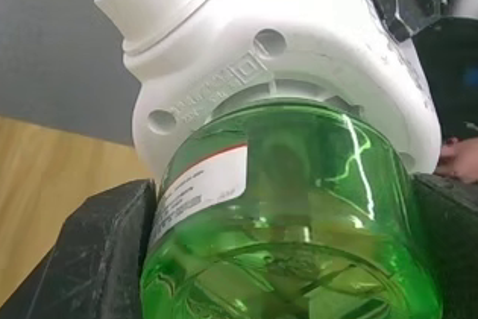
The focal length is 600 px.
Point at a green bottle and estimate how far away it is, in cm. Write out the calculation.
Position in the image: (287, 284)
Endpoints: (142, 291), (418, 219)
Apparent span = √((418 - 142)² + (291 - 219)²) = 285 px
Actual span ≈ 4.2 cm
Distance from the camera = focal length × actual span / apparent span = 600 × 4.2 / 285 = 8.8 cm
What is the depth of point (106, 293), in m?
0.068
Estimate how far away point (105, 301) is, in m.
0.066
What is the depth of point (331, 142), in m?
0.093
